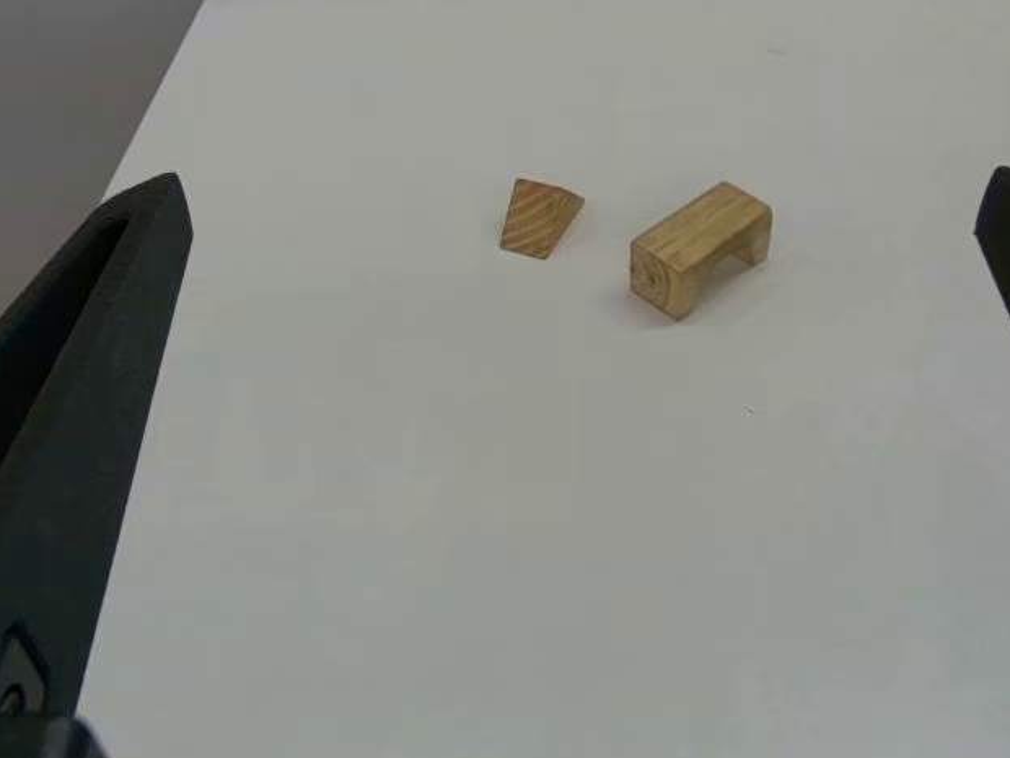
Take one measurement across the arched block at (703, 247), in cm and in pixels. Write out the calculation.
Physical size ~ 6.8 cm
Edges: (637, 294), (765, 204)
Size in pixels = sqrt((765 - 637)**2 + (294 - 204)**2) = 156 px
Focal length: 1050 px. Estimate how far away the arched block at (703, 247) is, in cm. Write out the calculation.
Depth = focal length * physical size / size in pixels = 1050 * 6.8 / 156 = 45.8 cm
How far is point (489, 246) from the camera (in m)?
0.50
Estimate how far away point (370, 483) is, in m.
0.40
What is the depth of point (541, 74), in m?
0.61
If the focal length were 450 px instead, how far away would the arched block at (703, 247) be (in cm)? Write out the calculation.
Depth = focal length * physical size / size in pixels = 450 * 6.8 / 156 = 19.6 cm
